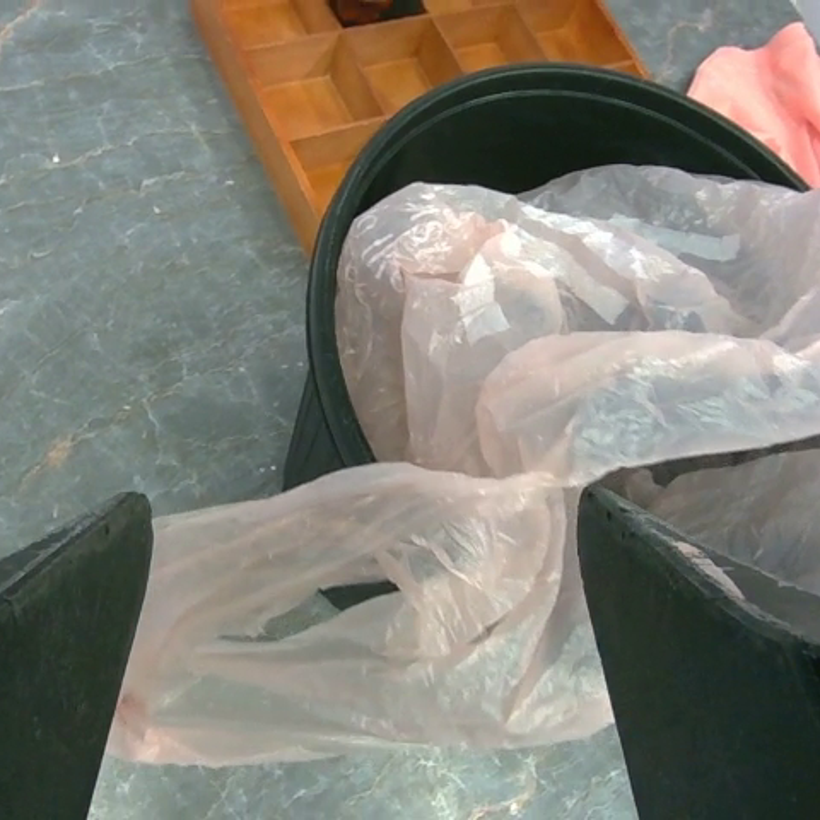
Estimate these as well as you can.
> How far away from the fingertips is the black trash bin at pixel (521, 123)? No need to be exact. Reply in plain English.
Around 217 mm, I'd say.
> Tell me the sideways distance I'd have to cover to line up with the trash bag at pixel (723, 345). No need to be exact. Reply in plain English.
That's 89 mm to the right.
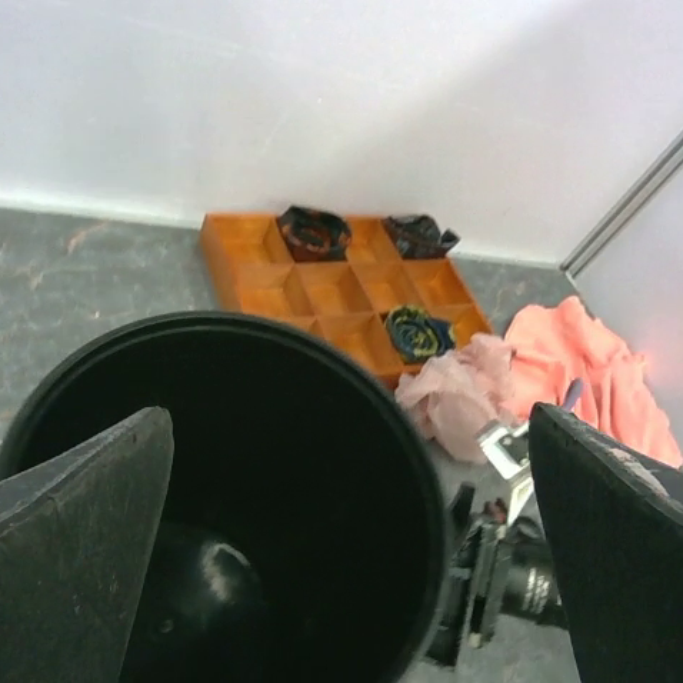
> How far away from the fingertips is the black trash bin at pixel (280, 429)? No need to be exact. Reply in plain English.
Around 287 mm, I'd say.
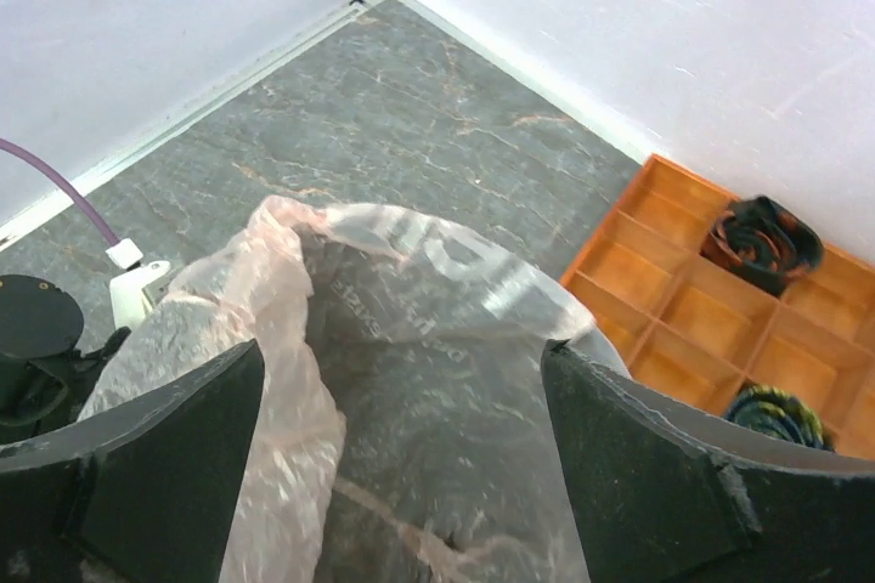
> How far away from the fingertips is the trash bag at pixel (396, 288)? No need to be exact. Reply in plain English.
Around 119 mm, I'd say.
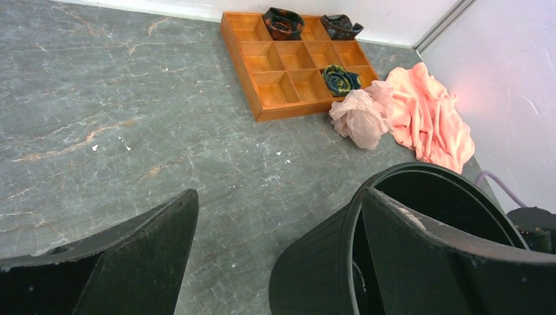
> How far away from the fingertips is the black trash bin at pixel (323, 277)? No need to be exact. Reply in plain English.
Around 161 mm, I'd say.
